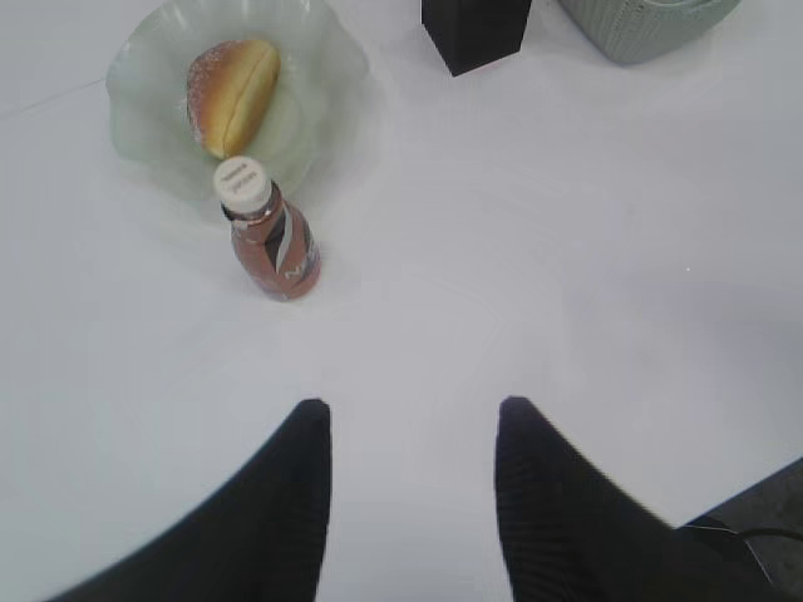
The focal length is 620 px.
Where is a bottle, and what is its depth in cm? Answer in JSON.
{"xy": [271, 237], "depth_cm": 40.8}
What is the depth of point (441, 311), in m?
0.506
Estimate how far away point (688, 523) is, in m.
0.458
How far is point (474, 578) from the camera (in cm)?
44.3
